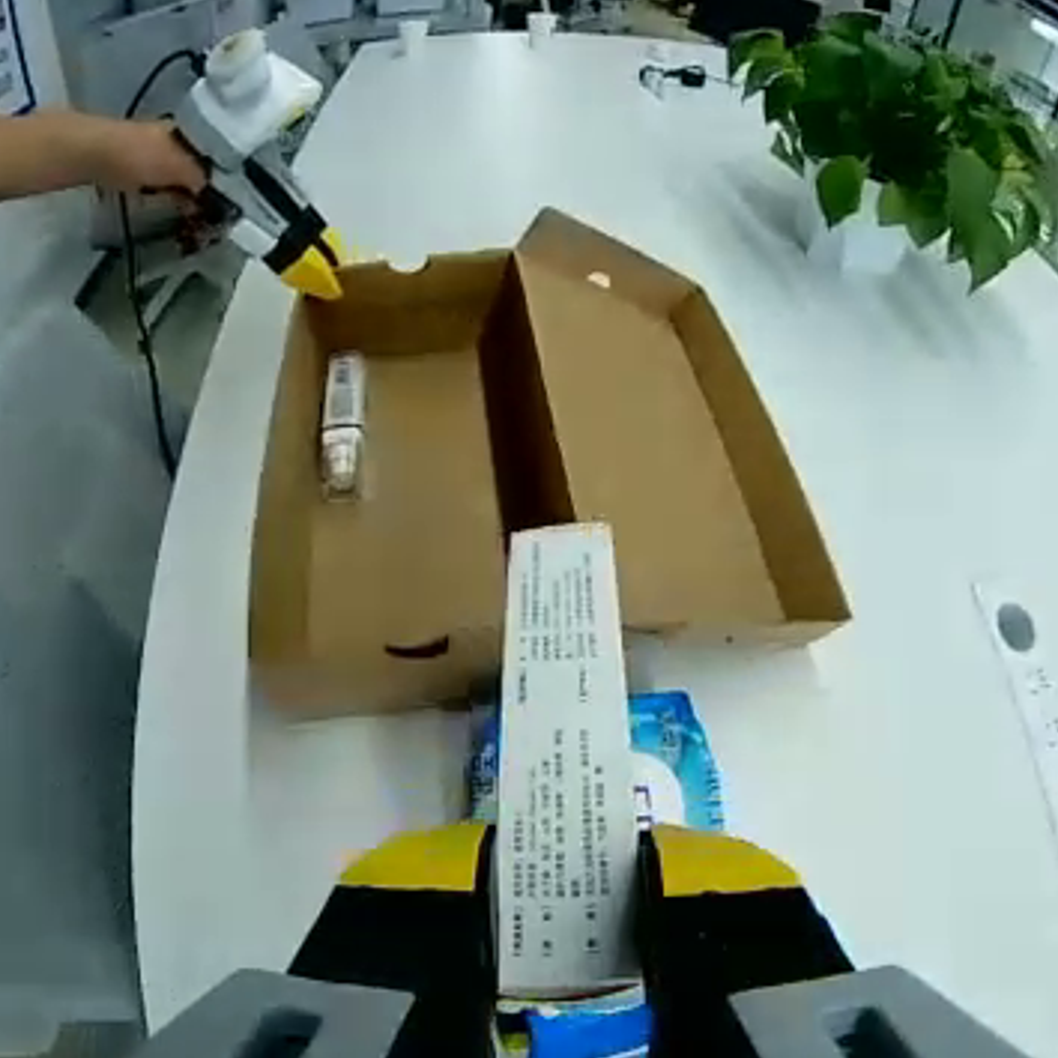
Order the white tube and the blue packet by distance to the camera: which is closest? the blue packet
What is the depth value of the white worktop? 47.8 centimetres
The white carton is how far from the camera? 11.9 centimetres
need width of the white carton 2.6 centimetres
